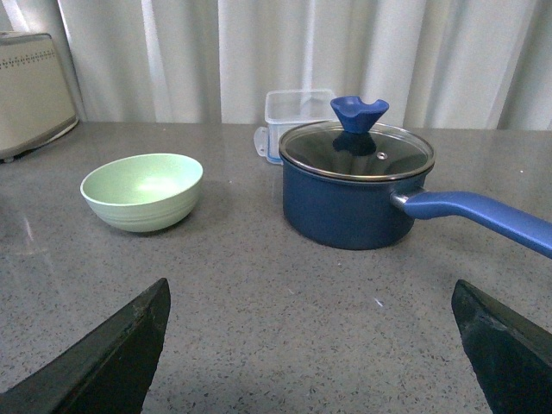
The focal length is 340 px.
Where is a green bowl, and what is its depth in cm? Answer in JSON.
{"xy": [141, 193], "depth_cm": 44.1}
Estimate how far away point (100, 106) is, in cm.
74.2
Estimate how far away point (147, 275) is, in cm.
32.8
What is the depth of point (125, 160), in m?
0.432
